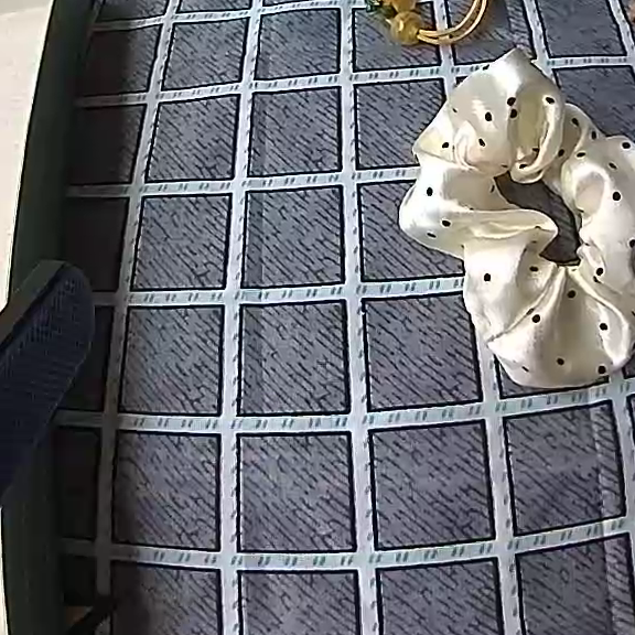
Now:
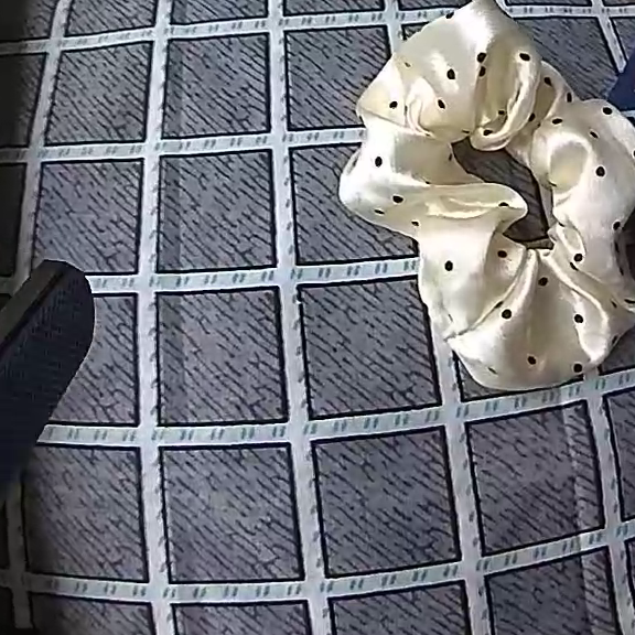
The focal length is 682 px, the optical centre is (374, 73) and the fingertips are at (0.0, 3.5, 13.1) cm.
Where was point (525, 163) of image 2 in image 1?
[559, 193]
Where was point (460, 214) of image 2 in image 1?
[497, 235]
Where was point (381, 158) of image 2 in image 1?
[432, 189]
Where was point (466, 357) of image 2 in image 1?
[504, 359]
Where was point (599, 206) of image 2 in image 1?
[615, 226]
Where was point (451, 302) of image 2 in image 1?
[489, 310]
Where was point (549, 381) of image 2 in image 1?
[577, 382]
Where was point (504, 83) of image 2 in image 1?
[534, 123]
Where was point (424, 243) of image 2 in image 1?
[469, 261]
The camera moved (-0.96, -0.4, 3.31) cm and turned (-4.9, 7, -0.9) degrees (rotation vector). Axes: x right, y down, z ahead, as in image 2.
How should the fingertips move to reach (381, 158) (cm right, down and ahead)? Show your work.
Same point in image 1: (432, 189)
Lens distortion: small
With the camera's turn undone = (432, 189) rotated by (4.9, -7, 0.9) degrees = (347, 130)
Shift in x = 347 - 381 = -34 px
Pixels from centre = 347 - 374 = -27 px
Depth = (focal length · move right - pixels from centre · move ahead) / shift = (682 · (-0.96) - (-27) · 3.31) / (-34) = (-654.72 - (-89.37)) / (-34) = -565.35 / (-34) = 16.6 cm
Right of the camera = (x - centre x) · depth / focal length = (381 - 374) · 16.6 / 682 = 0.2 cm
Down from the camera = (y - centre y) · depth / focal length = (158 - 73) · 16.6 / 682 = 2.1 cm
From the fingertips = (right, down, depth) - fingertips = (0.2, 2.1, 16.6) - (0.0, 3.5, 13.1) = (0.2, -1.4, 3.5) cm
Between the fingers? no
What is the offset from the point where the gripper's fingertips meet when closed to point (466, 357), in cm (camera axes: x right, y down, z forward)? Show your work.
Same point in image 1: (504, 359)
Lens distortion: too large to triangulate
Estimated depth ≈ 15.5 cm
Right of the camera ≈ 2.3 cm
Down from the camera ≈ 6.9 cm
From the fingertips = (right, down, depth) - fingertips = (2.3, 6.9, 15.5) - (0.0, 3.5, 13.1) = (2.3, 3.4, 2.4) cm
Between the fingers? no
